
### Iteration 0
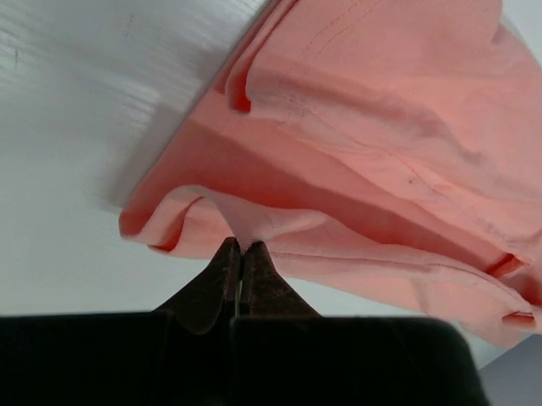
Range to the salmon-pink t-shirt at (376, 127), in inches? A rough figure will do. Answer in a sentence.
Measured from the camera, the salmon-pink t-shirt at (376, 127) is 8 in away.
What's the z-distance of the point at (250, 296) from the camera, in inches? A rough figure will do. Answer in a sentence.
From the lens, the point at (250, 296) is about 3 in away.
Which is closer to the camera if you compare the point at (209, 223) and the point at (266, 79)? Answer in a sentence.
Weighing the point at (209, 223) against the point at (266, 79) for camera distance, the nearer is the point at (266, 79).
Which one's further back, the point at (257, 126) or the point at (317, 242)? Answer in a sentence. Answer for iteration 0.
Between the point at (317, 242) and the point at (257, 126), the one that lies farther from the camera is the point at (317, 242).
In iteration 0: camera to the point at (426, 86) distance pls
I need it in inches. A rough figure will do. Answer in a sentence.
The range from the camera to the point at (426, 86) is 8 in.

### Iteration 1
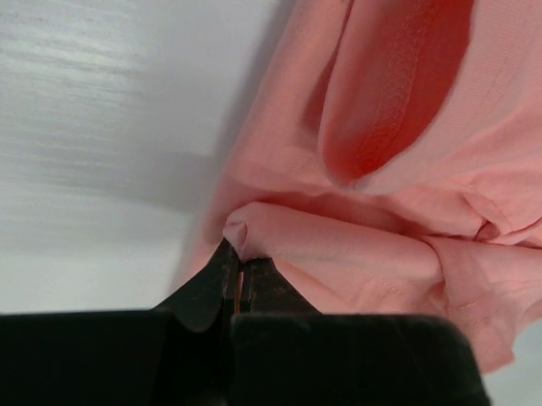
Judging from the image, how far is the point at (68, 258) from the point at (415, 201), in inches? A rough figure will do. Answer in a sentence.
distance from the point at (68, 258) to the point at (415, 201) is roughly 6 in
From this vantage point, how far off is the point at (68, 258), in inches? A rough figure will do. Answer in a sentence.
Seen from the camera, the point at (68, 258) lies at a depth of 6 in.
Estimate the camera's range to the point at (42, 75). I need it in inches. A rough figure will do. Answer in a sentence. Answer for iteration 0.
The z-distance from the camera to the point at (42, 75) is 5 in.

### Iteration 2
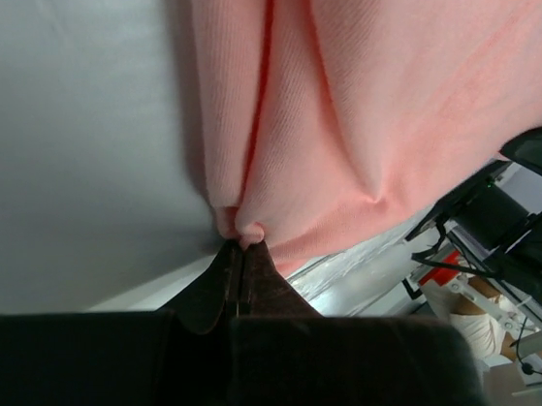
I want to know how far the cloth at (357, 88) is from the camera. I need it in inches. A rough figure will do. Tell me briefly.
The cloth at (357, 88) sits 4 in from the camera.
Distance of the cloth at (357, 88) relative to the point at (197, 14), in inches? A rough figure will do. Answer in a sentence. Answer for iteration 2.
Between the point at (197, 14) and the cloth at (357, 88), the distance is 2 in.
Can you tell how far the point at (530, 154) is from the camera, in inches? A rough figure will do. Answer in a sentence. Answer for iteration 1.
The estimated depth of the point at (530, 154) from the camera is 6 in.
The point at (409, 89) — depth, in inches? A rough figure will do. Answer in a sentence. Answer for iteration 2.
The point at (409, 89) has a depth from the camera of 5 in.
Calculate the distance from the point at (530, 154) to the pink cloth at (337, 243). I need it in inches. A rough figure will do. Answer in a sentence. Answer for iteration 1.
Going straight from the point at (530, 154) to the pink cloth at (337, 243) covers 3 in.
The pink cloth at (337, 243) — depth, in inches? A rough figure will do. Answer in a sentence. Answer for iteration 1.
Looking through the camera, the pink cloth at (337, 243) is about 6 in away.
